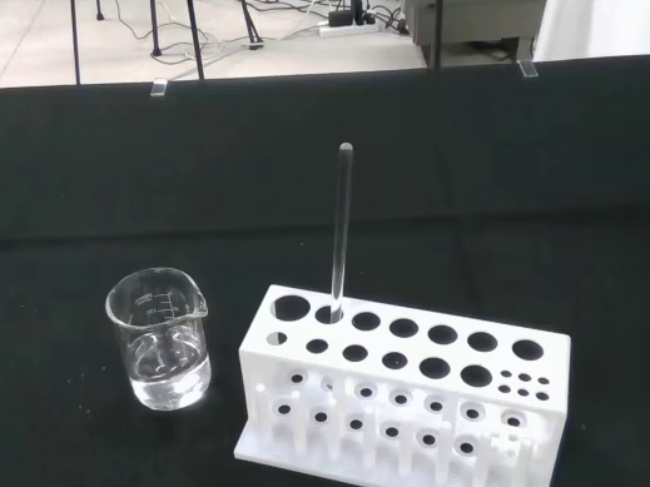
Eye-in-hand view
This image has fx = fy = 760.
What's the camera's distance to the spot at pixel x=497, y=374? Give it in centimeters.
52.2 centimeters
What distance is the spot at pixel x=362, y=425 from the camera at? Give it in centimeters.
59.9 centimeters
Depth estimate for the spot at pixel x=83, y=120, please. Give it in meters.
0.971 meters
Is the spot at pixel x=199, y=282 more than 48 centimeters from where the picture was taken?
yes
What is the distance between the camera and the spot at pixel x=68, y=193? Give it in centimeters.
85.1 centimeters
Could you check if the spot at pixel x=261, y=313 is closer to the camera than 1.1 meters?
yes
